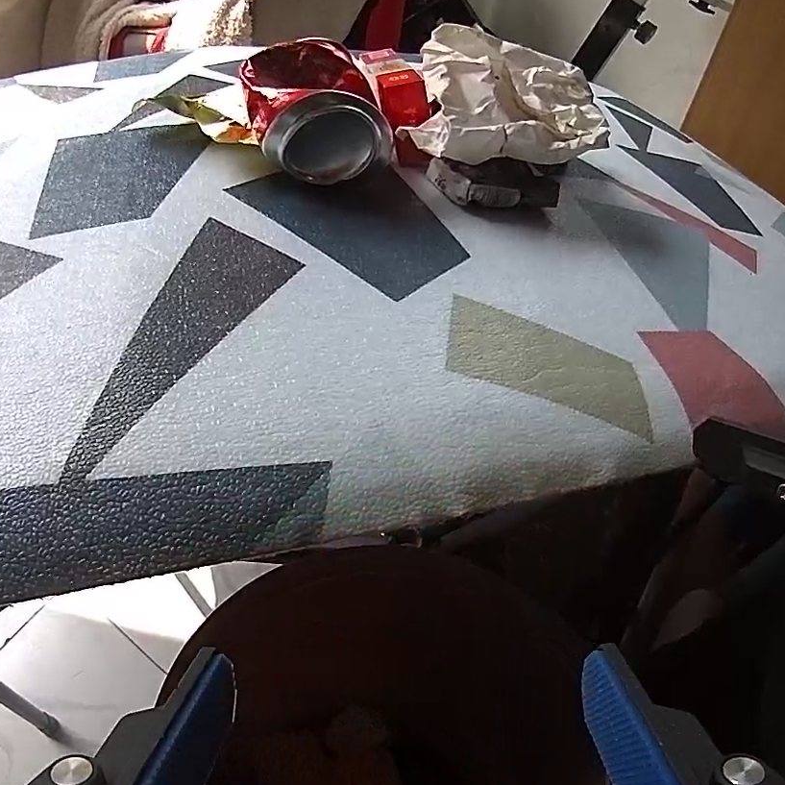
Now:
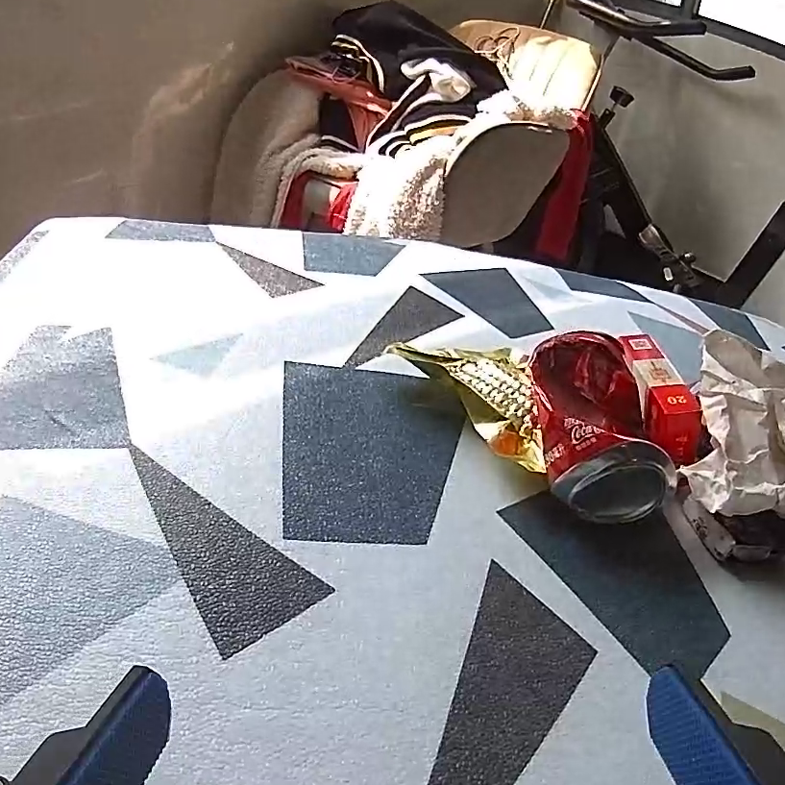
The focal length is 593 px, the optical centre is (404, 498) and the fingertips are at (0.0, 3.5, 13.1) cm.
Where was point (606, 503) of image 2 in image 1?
[322, 160]
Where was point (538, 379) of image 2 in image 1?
[254, 79]
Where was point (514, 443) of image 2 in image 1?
[238, 133]
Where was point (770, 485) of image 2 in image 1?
[496, 125]
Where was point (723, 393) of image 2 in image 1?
[443, 62]
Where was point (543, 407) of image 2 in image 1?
[253, 93]
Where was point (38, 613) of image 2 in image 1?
out of view
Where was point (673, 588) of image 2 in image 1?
[403, 225]
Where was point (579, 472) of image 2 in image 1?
[278, 127]
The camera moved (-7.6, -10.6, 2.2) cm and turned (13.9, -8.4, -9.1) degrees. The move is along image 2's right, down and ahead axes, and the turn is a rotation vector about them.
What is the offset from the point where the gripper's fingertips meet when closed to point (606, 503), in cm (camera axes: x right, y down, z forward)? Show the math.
Same point in image 1: (322, 160)
Lens distortion: too large to triangulate
Depth ≈ 27.1 cm
Right of the camera ≈ 9.6 cm
Down from the camera ≈ 0.3 cm
From the fingertips = (right, down, depth) - fingertips = (9.6, 0.3, 27.1) - (0.0, 3.5, 13.1) = (9.6, -3.2, 14.0) cm
If I closed now, would that point be between the fingertips? no
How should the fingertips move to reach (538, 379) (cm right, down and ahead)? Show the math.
Same point in image 1: (254, 79)
Lens distortion: too large to triangulate
Depth ≈ 27.5 cm
Right of the camera ≈ 6.4 cm
Down from the camera ≈ -5.7 cm
From the fingertips = (right, down, depth) - fingertips = (6.4, -5.7, 27.5) - (0.0, 3.5, 13.1) = (6.4, -9.2, 14.4) cm
If I closed now, would that point be between the fingertips? no
